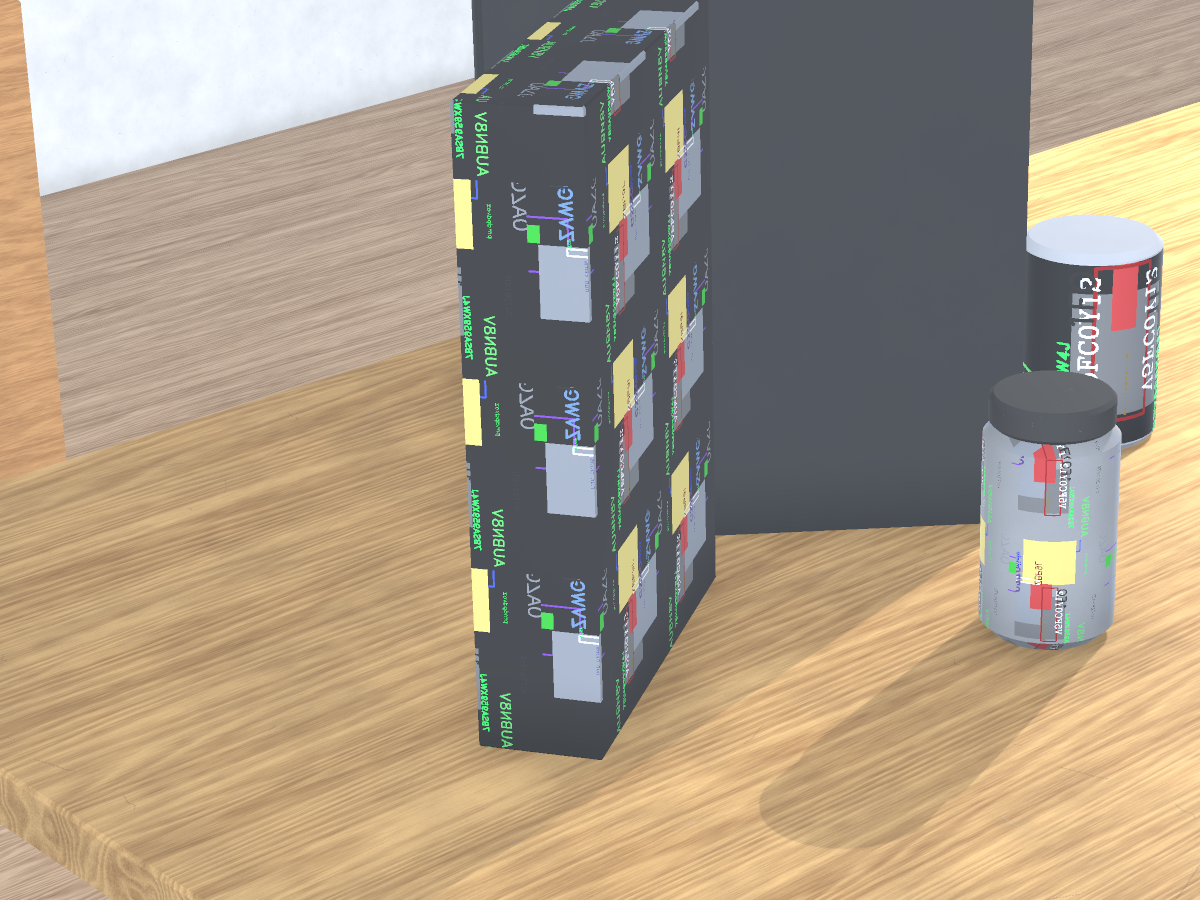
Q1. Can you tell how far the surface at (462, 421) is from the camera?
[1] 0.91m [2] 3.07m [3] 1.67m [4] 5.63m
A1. [3] 1.67m

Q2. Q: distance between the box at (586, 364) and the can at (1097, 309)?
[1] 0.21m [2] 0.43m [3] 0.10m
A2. [2] 0.43m

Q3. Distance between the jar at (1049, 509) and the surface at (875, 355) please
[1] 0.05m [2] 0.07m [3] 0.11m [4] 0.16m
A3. [4] 0.16m

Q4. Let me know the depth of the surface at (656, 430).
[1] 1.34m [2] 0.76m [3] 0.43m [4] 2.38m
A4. [1] 1.34m

